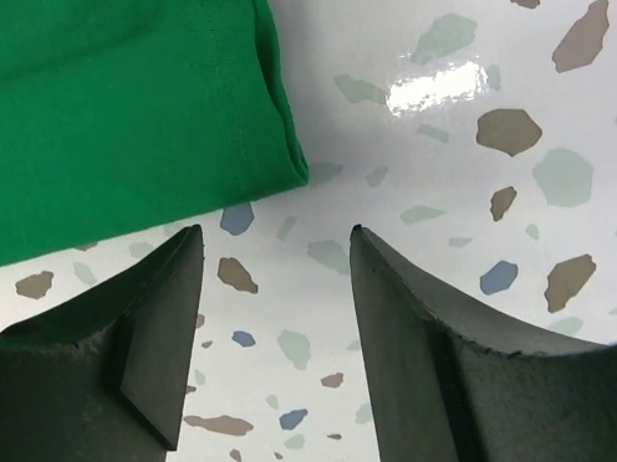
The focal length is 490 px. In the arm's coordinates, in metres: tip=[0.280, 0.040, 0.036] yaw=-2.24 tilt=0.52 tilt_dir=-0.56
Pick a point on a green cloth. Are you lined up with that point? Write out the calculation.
Green cloth: pixel (77, 91)
Spot straight below the gripper: (280, 204)
Offset right in the image ≈ -0.064 m
Offset up in the image ≈ 0.042 m
Image right, in the arm's axes = (cos(yaw), sin(yaw)) = (cos(-2.24), sin(-2.24)) = (-0.620, -0.784)
Image up, in the arm's axes = (-sin(yaw), cos(yaw)) = (0.784, -0.620)
Move = offset right × image right + offset up × image up = -0.064 × (-0.620, -0.784) + 0.042 × (0.784, -0.620) = (0.073, 0.024) m
Target = tip + move = (0.280, 0.040) + (0.073, 0.024) = (0.353, 0.064) m
Length of the move = √(0.073² + 0.024²) = 0.077 m
Lined up (within 0.02 m)? 0.077 ≥ 0.02, so no
